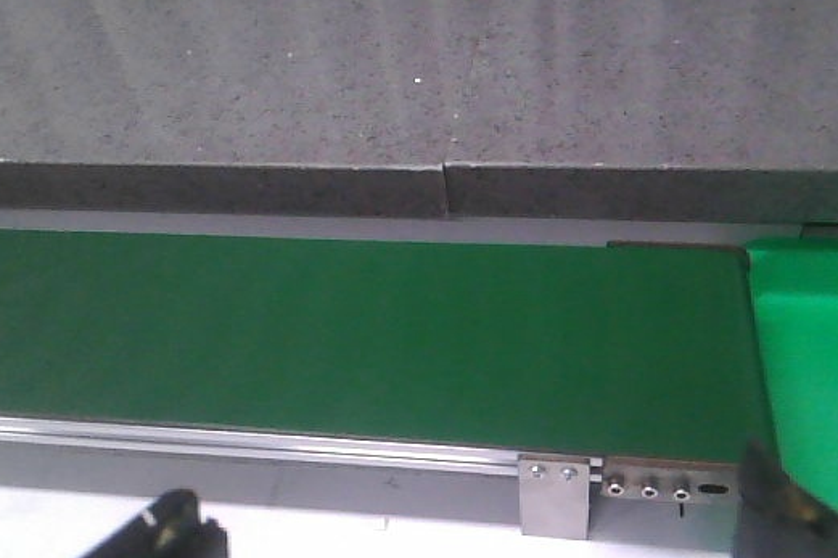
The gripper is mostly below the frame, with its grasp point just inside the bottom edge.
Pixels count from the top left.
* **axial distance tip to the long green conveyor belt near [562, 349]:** 28.0cm.
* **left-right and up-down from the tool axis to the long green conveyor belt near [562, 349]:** 4.8cm right, 8.4cm down.
